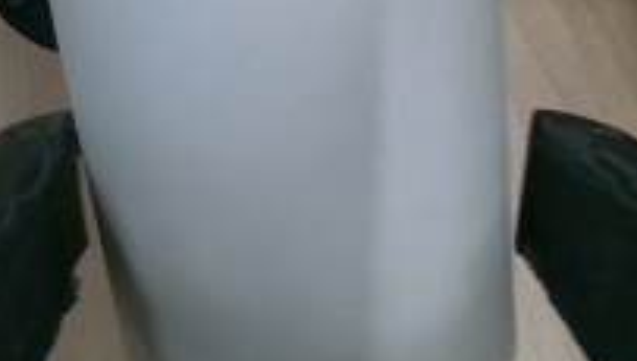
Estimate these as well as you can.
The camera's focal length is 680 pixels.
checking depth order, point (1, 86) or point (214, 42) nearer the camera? point (214, 42)
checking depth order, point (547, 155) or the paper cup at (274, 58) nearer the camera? the paper cup at (274, 58)
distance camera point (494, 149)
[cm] 7.7 cm
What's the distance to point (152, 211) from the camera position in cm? 7.4 cm
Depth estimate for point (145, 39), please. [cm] 6.5 cm
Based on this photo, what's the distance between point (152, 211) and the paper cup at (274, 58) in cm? 2.3 cm
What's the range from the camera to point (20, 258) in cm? 6.9 cm
